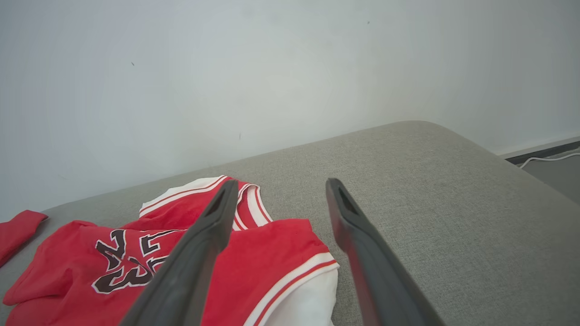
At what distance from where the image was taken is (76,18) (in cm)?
41.0

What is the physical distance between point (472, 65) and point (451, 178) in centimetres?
37.7

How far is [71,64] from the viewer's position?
44.6cm

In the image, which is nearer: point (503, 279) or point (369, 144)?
point (503, 279)

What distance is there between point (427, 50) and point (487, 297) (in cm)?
50.4

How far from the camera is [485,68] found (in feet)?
1.637

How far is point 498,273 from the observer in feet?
0.622

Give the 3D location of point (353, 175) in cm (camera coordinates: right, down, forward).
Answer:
(9.4, 2.1, 32.7)

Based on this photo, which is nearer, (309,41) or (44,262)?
(44,262)

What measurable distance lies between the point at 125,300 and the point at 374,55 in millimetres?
601

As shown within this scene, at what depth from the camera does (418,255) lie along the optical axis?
8.42 inches

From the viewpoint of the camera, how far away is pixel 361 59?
510 millimetres

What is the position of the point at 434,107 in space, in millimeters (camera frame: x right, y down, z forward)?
(370, -138, 560)

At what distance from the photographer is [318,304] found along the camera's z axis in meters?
0.170

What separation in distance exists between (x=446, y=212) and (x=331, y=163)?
0.169 meters

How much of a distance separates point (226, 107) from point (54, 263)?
1.293 feet

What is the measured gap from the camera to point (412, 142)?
39.4cm

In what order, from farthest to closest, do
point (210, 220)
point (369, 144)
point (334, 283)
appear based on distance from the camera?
point (369, 144), point (334, 283), point (210, 220)

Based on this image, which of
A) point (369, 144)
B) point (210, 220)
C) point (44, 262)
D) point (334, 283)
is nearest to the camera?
point (210, 220)

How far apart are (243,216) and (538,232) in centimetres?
32.1

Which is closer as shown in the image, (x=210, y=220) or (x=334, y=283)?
(x=210, y=220)

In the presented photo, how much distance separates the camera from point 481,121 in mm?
568

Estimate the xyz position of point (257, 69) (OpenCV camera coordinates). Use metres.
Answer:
(-0.071, -0.205, 0.493)
